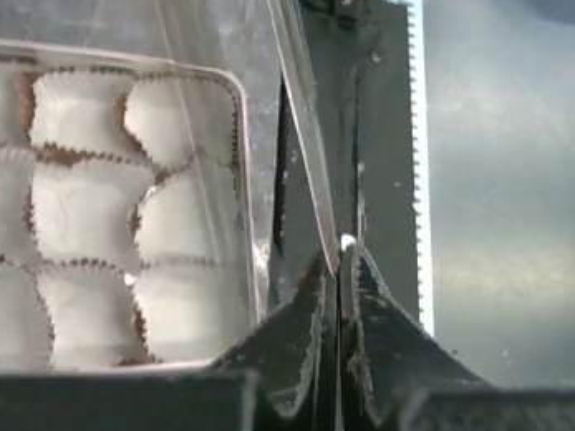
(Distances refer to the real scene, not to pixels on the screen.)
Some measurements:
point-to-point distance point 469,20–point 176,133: 0.326 m.
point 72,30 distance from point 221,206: 0.157 m.
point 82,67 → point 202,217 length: 0.117 m.
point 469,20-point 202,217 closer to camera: Point 202,217.
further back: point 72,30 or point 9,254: Point 72,30.
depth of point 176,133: 0.419 m.
